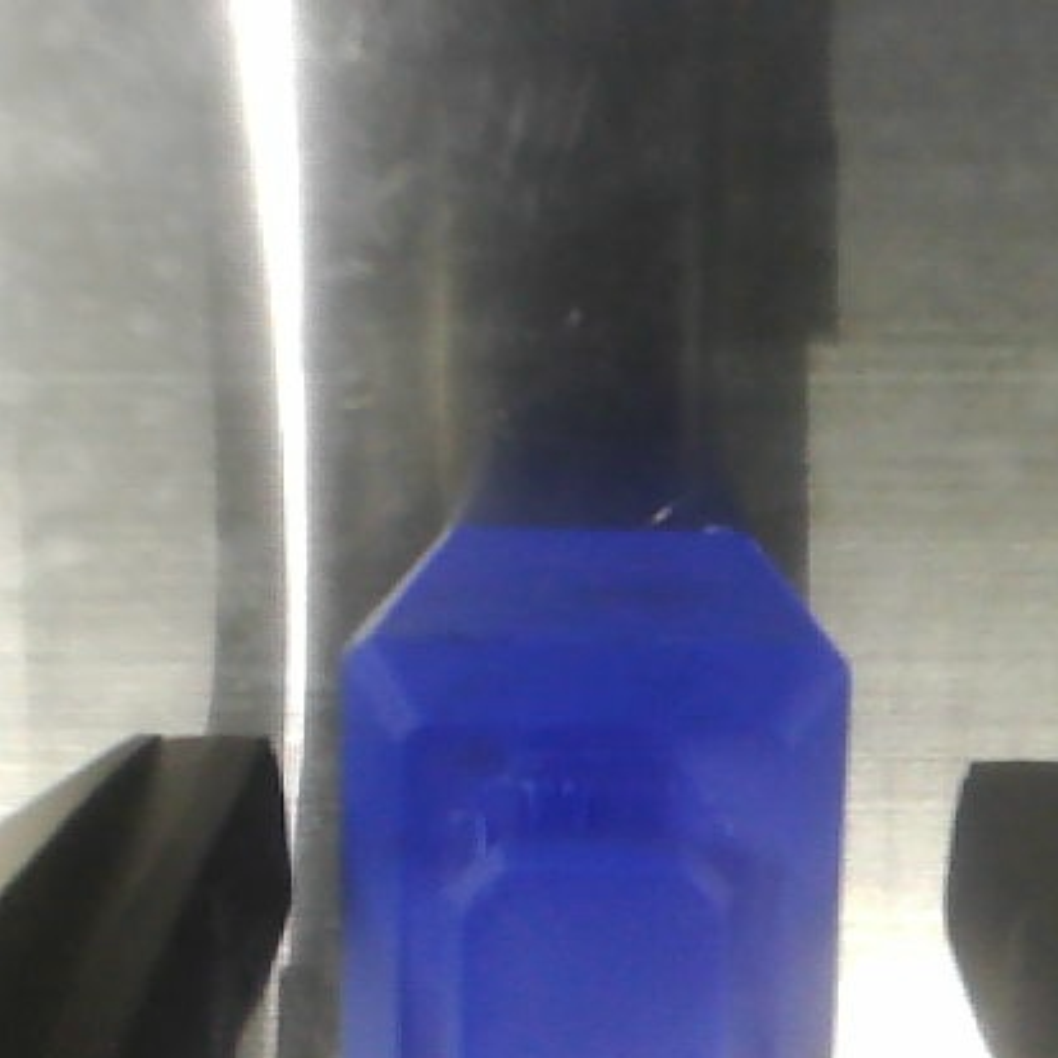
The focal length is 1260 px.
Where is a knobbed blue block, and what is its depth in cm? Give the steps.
Location: (596, 716)
Endpoints: (345, 819), (838, 829)
Apparent span = sqrt((838 - 345)^2 + (829 - 819)^2) = 493 px
Physical span ≈ 4.2 cm
Distance = focal length * physical span / apparent span = 1260 * 4.2 / 493 = 10.7 cm
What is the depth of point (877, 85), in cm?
16.3
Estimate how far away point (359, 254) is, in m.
0.167
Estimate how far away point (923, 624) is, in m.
0.174
